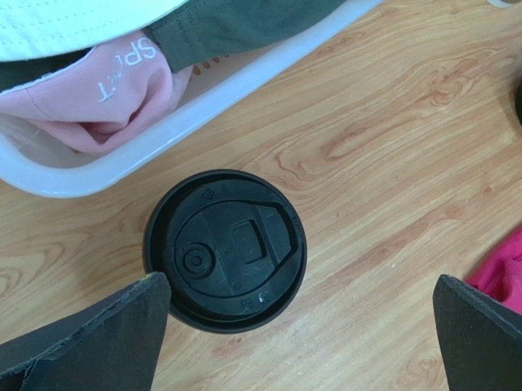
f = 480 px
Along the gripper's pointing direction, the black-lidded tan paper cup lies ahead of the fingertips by 7 centimetres.
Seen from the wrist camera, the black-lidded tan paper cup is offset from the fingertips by 4 centimetres left.
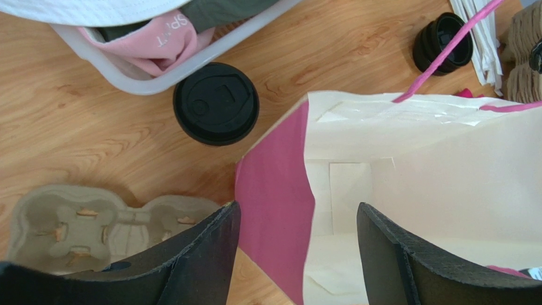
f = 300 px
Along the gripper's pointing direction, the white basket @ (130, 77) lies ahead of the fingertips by 17 centimetres.
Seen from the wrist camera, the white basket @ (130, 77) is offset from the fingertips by 16 centimetres left.
